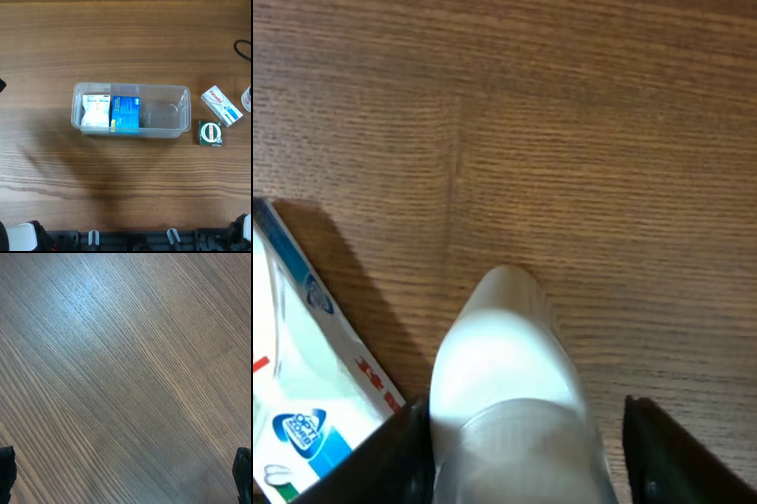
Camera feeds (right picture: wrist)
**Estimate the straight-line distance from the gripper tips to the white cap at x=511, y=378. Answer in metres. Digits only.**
0.019

